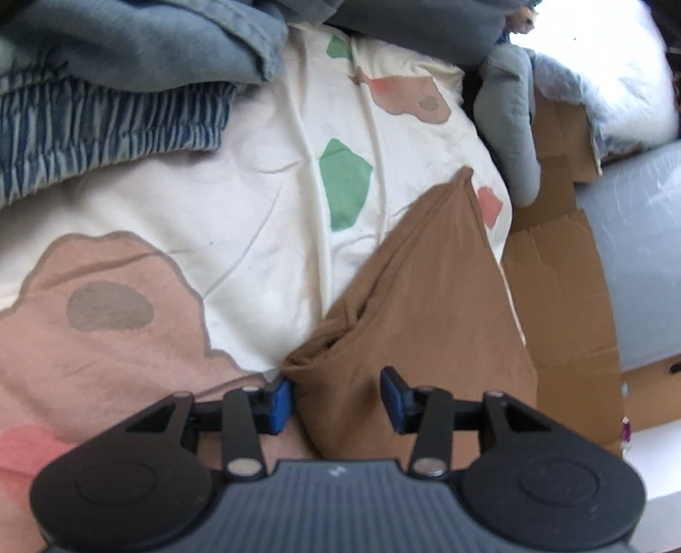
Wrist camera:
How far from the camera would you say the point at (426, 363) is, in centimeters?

The camera is 20.7 cm from the point at (426, 363).

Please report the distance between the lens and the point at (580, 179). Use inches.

Around 18.3 in.

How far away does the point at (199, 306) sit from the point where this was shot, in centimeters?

Looks like 12.1 cm.

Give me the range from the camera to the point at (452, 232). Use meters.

It's about 0.282 m away.

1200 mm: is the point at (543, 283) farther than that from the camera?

no

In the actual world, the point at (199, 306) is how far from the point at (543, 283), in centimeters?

roughly 63.1 cm

